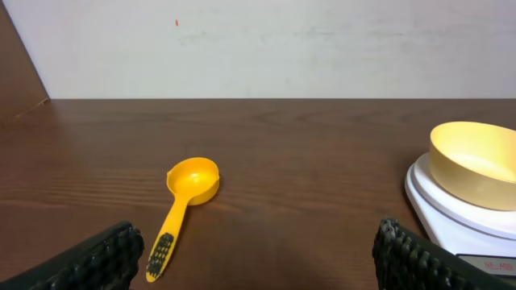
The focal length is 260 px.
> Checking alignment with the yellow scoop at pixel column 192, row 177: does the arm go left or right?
left
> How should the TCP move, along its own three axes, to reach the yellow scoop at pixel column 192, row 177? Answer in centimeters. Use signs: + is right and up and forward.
-8.9, -11.9, +22.1
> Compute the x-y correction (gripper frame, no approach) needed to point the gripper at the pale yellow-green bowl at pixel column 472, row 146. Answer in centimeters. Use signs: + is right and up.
+26.1, -6.9
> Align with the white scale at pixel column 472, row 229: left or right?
right
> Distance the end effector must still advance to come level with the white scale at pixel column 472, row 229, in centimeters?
12.2
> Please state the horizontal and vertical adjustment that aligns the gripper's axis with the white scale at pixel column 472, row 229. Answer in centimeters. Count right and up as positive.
+20.9, -11.5
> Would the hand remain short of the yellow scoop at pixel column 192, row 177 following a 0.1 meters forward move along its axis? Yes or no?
yes
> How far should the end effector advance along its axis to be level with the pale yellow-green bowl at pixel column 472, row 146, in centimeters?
21.5
